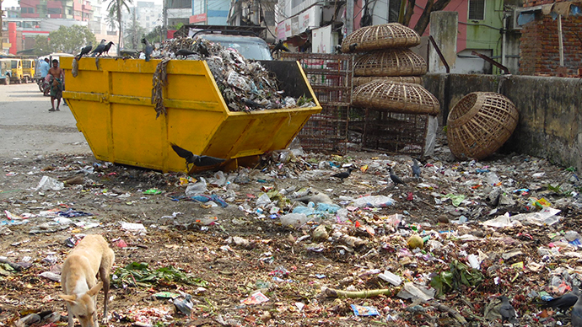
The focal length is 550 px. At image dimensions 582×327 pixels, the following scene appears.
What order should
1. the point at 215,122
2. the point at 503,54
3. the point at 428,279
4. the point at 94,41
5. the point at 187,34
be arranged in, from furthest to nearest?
1. the point at 94,41
2. the point at 503,54
3. the point at 187,34
4. the point at 215,122
5. the point at 428,279

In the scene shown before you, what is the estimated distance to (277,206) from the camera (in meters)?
5.88

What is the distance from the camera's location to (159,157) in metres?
6.89

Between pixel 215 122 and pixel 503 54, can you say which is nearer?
pixel 215 122

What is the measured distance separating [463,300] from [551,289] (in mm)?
601

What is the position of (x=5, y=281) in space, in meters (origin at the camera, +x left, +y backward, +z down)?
(1.93, -3.73, 0.80)

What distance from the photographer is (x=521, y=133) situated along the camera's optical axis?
9062 mm

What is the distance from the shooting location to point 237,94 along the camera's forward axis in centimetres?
655

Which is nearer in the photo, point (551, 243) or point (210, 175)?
point (551, 243)

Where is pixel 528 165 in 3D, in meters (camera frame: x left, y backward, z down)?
(-3.55, -8.25, 0.03)

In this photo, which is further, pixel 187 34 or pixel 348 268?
pixel 187 34

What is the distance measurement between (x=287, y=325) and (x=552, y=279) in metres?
1.92

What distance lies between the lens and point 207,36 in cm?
952

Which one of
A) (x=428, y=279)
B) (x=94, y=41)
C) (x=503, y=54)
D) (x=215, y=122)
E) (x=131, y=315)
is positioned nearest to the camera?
(x=131, y=315)

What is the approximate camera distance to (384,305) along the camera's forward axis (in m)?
3.67

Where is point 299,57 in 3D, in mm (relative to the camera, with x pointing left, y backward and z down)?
(-142, -8867, -1701)

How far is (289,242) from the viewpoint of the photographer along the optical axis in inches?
191

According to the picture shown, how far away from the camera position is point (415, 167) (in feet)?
23.5

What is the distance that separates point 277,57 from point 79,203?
19.3ft

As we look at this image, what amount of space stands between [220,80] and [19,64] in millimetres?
35034

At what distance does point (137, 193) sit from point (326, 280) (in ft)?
10.1

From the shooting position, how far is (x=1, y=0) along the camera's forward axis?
45.2 m

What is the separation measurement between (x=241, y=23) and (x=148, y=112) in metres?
26.7
